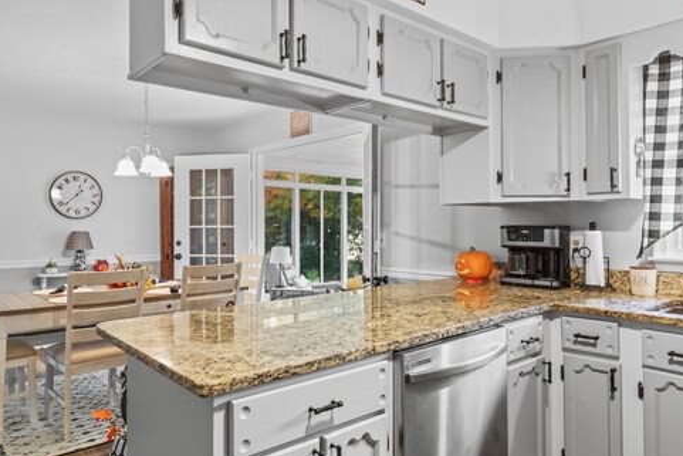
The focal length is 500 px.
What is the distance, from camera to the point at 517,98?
2.77 m

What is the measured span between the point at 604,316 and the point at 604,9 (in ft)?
5.15

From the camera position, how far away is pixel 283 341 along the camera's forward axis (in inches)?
61.6

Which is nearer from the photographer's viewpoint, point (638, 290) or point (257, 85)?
point (257, 85)

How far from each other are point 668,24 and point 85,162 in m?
5.73

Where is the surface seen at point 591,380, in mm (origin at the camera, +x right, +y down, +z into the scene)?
(1084, 658, 2212)

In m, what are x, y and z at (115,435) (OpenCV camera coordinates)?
(-0.85, 0.78, 1.87)

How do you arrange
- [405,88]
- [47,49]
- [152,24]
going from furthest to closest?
[47,49] > [405,88] > [152,24]

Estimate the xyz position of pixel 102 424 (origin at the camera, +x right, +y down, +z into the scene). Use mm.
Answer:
(-1523, 1246, 3164)

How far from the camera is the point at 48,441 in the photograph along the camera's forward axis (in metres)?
2.94

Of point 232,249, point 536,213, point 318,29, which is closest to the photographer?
point 318,29

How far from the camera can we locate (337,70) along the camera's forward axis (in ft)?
6.46

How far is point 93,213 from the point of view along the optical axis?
5.84 meters

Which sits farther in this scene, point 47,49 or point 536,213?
point 47,49

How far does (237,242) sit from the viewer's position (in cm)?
590

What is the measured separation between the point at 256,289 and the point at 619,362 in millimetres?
2837

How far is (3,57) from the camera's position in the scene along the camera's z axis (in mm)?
3745

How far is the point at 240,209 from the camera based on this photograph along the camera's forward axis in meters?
5.87

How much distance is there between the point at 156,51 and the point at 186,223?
15.2ft

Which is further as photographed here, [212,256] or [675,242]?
[212,256]

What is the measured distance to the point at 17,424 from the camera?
10.5ft

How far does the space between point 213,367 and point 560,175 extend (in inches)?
84.7

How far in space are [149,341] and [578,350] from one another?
5.91 feet
